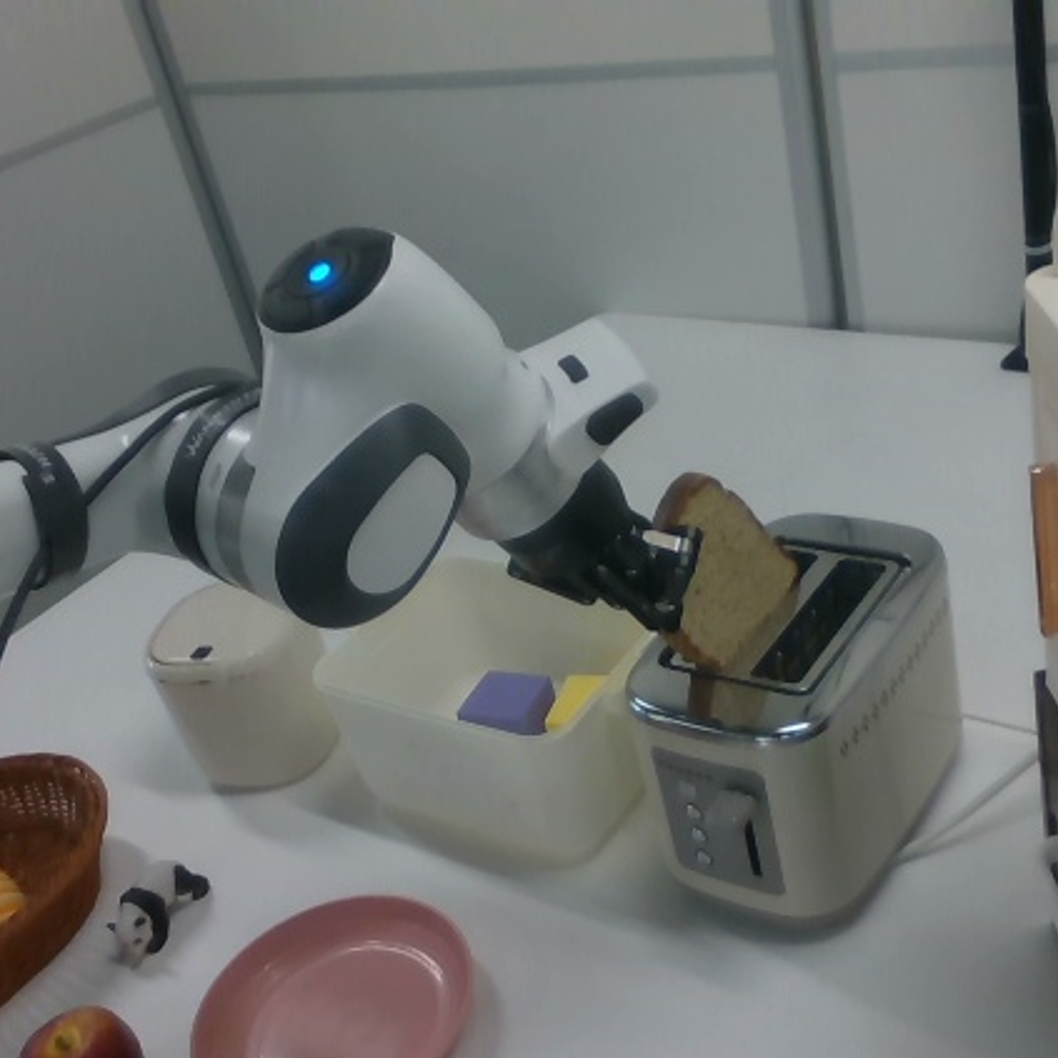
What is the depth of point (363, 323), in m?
0.670
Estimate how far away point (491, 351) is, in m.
0.726
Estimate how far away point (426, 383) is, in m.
0.700
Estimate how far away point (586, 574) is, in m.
0.893
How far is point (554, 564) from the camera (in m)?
0.834
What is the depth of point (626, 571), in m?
0.881
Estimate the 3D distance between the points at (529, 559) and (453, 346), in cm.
16.5
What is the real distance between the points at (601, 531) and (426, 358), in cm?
17.6
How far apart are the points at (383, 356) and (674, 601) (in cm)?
28.8
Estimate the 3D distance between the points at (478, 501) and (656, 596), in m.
0.183
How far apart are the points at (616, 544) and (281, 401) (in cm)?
23.6
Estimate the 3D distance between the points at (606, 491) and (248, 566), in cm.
21.6
